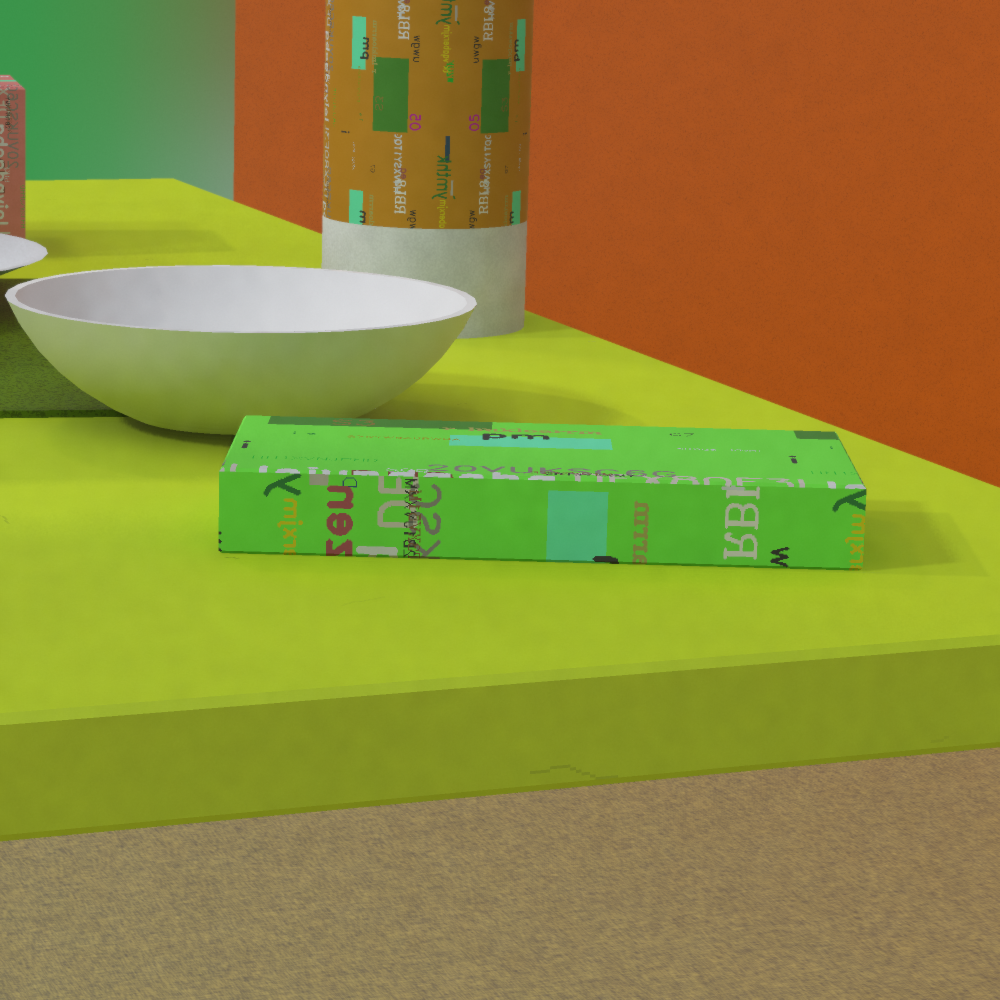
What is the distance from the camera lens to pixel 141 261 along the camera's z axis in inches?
53.29

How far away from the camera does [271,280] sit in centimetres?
105.4

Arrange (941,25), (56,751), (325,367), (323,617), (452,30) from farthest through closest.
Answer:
(941,25) > (452,30) > (325,367) > (323,617) > (56,751)

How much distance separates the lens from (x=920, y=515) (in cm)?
88.7

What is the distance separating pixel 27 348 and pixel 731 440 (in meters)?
0.331

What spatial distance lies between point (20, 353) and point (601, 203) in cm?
436.1

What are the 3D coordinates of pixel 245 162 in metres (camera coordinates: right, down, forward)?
(-0.502, -0.666, 6.376)

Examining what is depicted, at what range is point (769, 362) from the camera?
5.099 meters

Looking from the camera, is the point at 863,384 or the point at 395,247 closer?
the point at 395,247

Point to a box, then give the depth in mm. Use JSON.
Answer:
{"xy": [541, 493], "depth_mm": 814}

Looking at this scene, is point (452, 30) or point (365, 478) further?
point (452, 30)

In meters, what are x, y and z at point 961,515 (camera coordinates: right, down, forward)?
(0.127, 0.004, 0.889)

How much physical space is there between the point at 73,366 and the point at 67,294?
0.244ft

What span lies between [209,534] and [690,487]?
127 millimetres

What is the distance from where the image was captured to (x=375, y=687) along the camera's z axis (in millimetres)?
697

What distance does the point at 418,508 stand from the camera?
2.672 feet

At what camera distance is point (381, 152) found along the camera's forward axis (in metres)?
1.159

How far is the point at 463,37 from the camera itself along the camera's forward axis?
1150mm
